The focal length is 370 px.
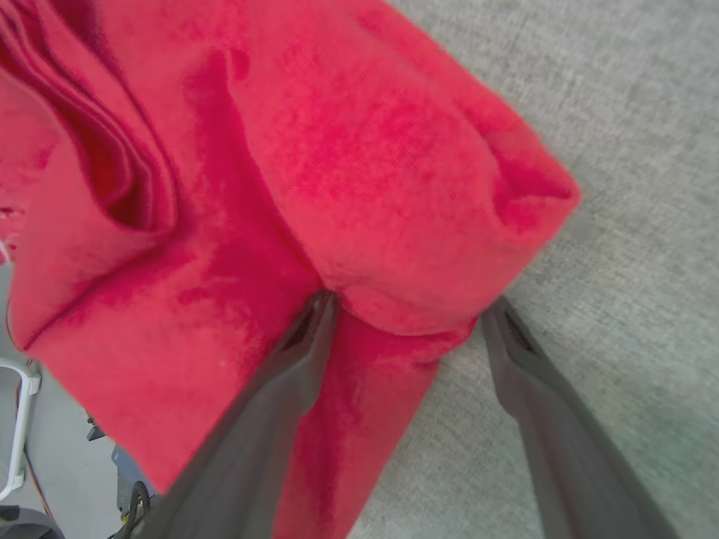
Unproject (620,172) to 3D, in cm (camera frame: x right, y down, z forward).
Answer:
(4.7, -1.7, 6.1)

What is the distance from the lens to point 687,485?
67mm

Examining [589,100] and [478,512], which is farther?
[478,512]

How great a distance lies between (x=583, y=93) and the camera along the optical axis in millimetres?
62

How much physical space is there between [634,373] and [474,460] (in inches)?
1.68

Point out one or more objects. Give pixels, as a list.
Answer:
- red garment [364, 149]

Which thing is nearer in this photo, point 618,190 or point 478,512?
point 618,190

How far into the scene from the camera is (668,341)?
0.207 ft

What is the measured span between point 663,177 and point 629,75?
1.8cm

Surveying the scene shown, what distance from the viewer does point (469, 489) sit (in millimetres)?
91

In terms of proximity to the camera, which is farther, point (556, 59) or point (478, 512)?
point (478, 512)

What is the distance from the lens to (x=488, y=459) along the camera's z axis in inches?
3.40

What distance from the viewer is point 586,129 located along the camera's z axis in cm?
6.3

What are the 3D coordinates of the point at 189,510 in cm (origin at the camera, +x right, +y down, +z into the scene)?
(-2.6, 3.6, 5.7)

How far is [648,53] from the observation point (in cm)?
5.6

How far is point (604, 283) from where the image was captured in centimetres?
6.6
